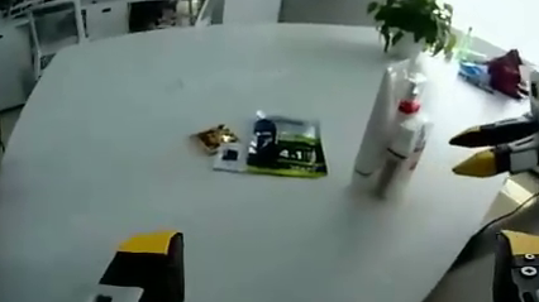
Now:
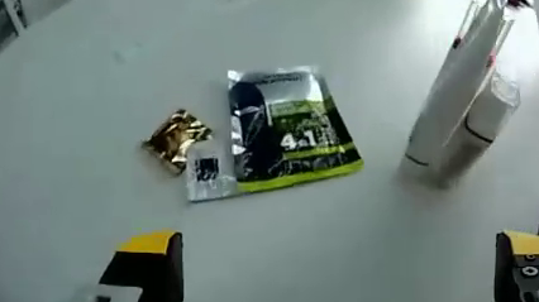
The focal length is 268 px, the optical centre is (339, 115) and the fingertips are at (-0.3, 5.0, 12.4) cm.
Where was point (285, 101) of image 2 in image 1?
[290, 133]
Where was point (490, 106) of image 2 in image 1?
[401, 133]
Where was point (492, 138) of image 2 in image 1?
[405, 155]
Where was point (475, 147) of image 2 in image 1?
[394, 162]
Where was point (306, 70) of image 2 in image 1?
[309, 120]
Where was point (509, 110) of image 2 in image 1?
[414, 135]
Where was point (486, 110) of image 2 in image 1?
[398, 135]
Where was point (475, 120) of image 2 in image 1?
[393, 144]
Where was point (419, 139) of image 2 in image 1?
[360, 155]
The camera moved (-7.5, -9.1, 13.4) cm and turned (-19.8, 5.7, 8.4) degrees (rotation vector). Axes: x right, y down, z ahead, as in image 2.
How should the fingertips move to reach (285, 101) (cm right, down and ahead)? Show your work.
In image 1: (290, 133)
Lens distortion: small
Without the rotation = (290, 133) rotated by (19.8, -5.7, -8.4) degrees = (256, 48)
Shift in y = 48 − 101 = -53 px
Pixels from centre = 48 − 115 = -67 px
Depth = (focal length × move down − pixels from centre × move ahead) ÷ shift = (268 × (-9.1) − (-67) × 13.4) ÷ (-53) = (-2438.8 − (-897.8)) ÷ (-53) = -1541 ÷ (-53) = 29.1 cm
Right of the camera = (x − centre x) × depth ÷ focal length = (285 − 339) × 29.1 ÷ 268 = -5.9 cm
Down from the camera = (y − centre y) × depth ÷ focal length = (101 − 115) × 29.1 ÷ 268 = -1.5 cm
Offset = (right, down, depth) − fingertips = (-5.9, -1.5, 29.1) − (-0.3, 5.0, 12.4) = (-5.6, -6.5, 16.7) cm
Between the fingers? no
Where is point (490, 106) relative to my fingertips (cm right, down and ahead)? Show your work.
In image 1: (401, 133)
Lens distortion: too large to triangulate
Depth by eye ≈ 17.6 cm
Right of the camera ≈ 11.1 cm
Down from the camera ≈ -0.7 cm
Offset = (right, down, depth) − fingertips = (11.1, -0.7, 17.6) − (-0.3, 5.0, 12.4) = (11.4, -5.7, 5.2) cm
Between the fingers? no
